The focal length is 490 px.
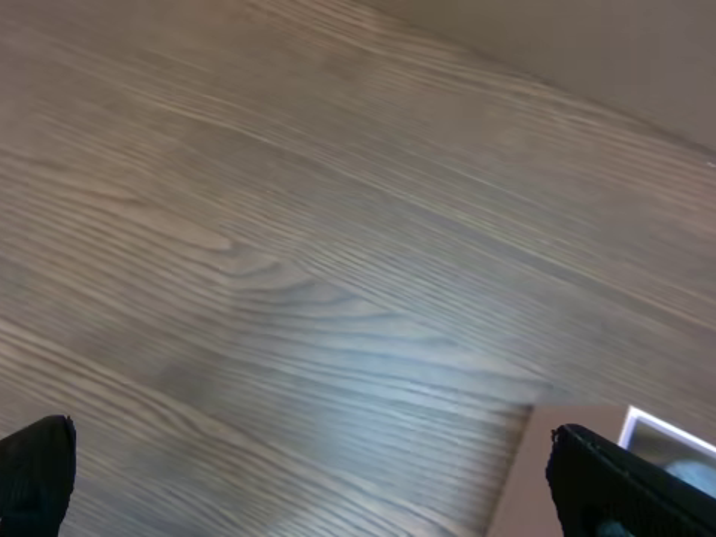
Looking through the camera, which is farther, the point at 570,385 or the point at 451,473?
the point at 570,385

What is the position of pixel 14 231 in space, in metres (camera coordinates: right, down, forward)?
(-0.260, -0.028, 0.343)

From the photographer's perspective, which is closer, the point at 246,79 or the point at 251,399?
the point at 251,399

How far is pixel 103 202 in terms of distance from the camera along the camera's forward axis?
36.0 centimetres

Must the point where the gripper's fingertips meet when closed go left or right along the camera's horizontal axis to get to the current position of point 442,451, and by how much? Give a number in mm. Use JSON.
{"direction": "right", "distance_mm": 69}

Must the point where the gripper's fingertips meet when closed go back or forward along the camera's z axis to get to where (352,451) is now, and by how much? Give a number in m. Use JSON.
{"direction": "forward", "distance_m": 0.249}

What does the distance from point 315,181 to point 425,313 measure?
0.451 feet

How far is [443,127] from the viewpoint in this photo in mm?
425

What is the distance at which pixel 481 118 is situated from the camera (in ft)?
1.421

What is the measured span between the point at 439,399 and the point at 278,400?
0.119 metres

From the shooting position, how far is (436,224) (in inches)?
15.75

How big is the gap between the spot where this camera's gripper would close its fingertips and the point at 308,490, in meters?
0.267

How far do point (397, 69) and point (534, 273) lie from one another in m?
0.212

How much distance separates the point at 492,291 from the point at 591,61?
0.665 ft

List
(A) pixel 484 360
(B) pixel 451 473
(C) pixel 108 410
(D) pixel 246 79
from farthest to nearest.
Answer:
1. (D) pixel 246 79
2. (A) pixel 484 360
3. (B) pixel 451 473
4. (C) pixel 108 410

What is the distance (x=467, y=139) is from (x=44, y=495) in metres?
0.405

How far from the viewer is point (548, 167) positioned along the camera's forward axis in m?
0.430

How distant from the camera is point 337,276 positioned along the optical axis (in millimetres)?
375

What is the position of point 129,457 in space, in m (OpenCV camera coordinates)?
(-0.157, 0.129, 0.318)

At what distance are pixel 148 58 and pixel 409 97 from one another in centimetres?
22.6

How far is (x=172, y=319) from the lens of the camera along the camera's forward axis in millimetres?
346

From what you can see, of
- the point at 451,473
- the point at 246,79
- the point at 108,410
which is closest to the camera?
the point at 108,410

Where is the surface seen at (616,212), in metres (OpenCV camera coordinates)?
(0.219, -0.048, 0.430)

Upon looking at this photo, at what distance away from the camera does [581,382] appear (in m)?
0.385

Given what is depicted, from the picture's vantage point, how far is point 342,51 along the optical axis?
429mm

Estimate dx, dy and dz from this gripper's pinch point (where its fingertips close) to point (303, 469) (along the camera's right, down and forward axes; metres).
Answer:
(-0.029, 0.106, 0.240)

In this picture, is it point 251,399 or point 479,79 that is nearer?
point 251,399
